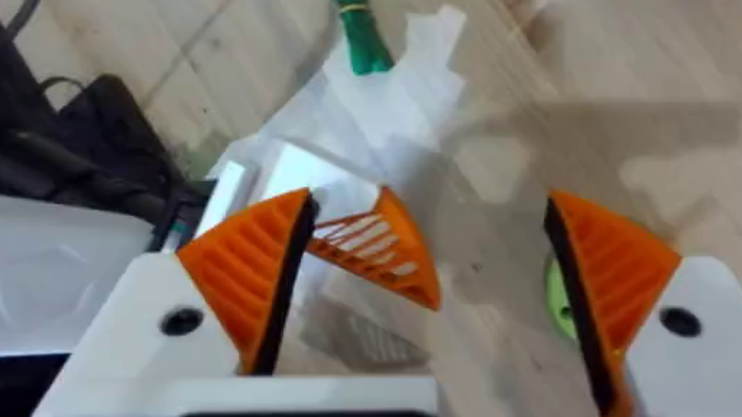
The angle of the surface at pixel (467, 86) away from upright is 90°.
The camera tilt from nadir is 20°.
